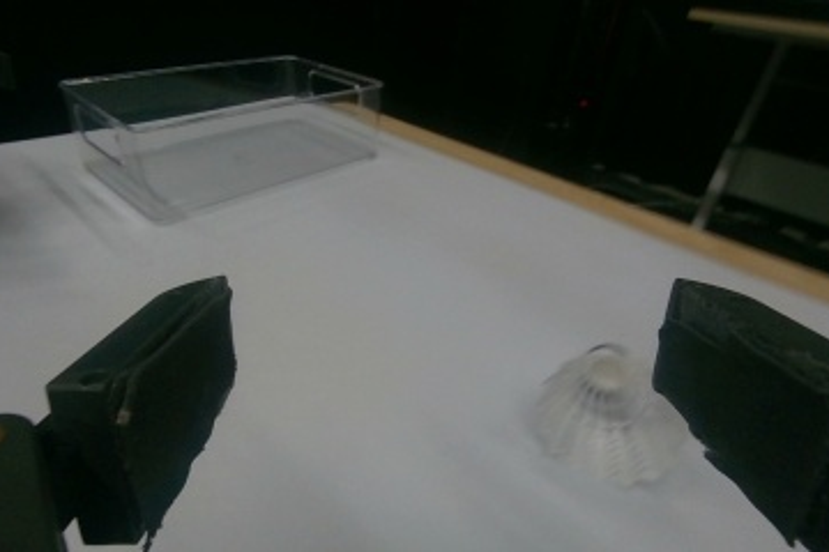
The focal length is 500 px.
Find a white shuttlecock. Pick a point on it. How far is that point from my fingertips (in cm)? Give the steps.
Where the fingertips would meet: at (432, 304), depth ≈ 11.2 cm
White shuttlecock: at (611, 428), depth ≈ 25.5 cm
Forward = object depth - fingertip depth = 25.5 - 11.2 = 14.3 cm
Right of the fingertips ≈ 10.3 cm
Down from the fingertips ≈ 7.2 cm
Straight-line distance = √(forward² + right² + down²) = √(14.3² + 10.3² + 7.2²) = 19.0 cm
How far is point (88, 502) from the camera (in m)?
0.063
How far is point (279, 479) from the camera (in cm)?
22.1
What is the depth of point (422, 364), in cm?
28.8
